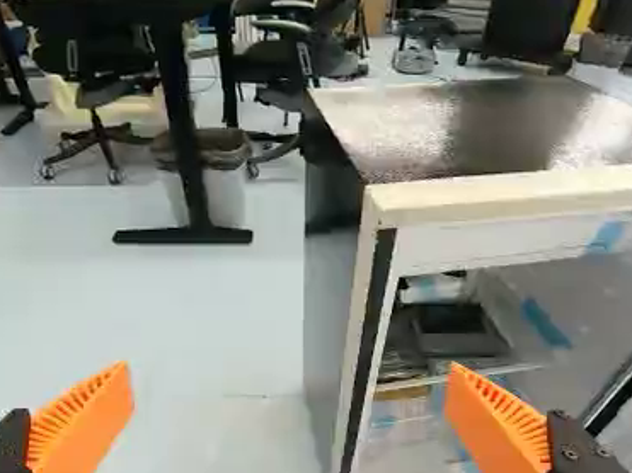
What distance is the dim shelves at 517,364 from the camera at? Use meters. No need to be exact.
0.8 m, roughly.
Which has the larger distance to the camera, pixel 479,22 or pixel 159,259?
pixel 479,22
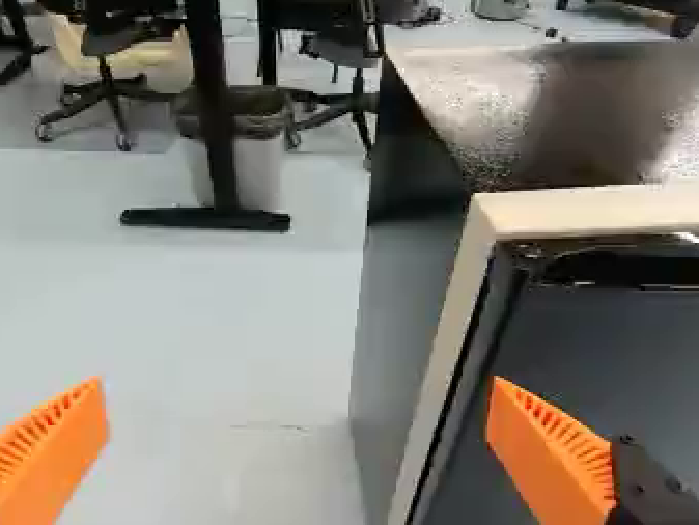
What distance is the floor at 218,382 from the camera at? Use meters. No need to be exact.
1.1 m, roughly.
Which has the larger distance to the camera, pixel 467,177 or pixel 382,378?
pixel 382,378
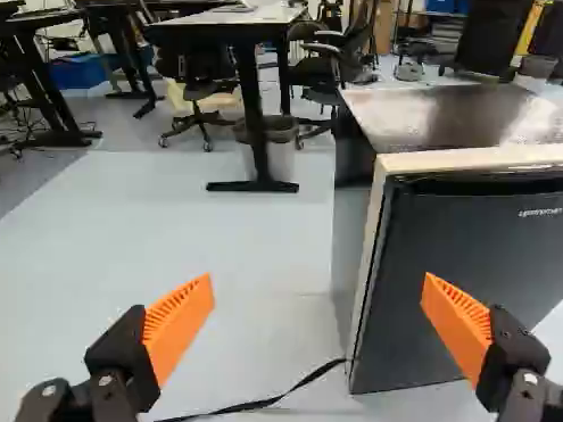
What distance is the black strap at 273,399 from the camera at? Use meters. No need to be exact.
0.8 m, roughly.
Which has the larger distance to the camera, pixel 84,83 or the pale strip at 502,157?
pixel 84,83
